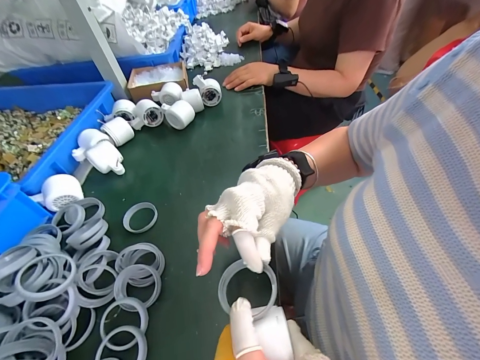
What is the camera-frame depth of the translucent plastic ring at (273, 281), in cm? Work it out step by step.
Edges: (263, 264), (263, 317)
True size parallel to the image plane ≈ 5.4 cm
Size in pixels = 317 - 264 = 53 px
Focal length ≈ 220 px
Distance = focal length × true size / size in pixels = 220 × 5.4 / 53 = 22.4 cm
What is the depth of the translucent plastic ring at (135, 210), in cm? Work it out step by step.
Edges: (123, 217), (157, 217)
True size parallel to the image plane ≈ 6.3 cm
Size in pixels = 157 - 123 = 34 px
Distance = focal length × true size / size in pixels = 220 × 6.3 / 34 = 40.8 cm
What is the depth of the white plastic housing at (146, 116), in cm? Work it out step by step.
Edges: (129, 121), (162, 121)
True size parallel to the image plane ≈ 8.7 cm
Size in pixels = 162 - 129 = 33 px
Distance = focal length × true size / size in pixels = 220 × 8.7 / 33 = 58.0 cm
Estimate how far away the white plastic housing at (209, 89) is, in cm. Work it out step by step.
Edges: (198, 74), (214, 106)
True size parallel to the image plane ≈ 9.8 cm
Size in pixels = √((214 - 198)² + (106 - 74)²) = 36 px
Distance = focal length × true size / size in pixels = 220 × 9.8 / 36 = 59.9 cm
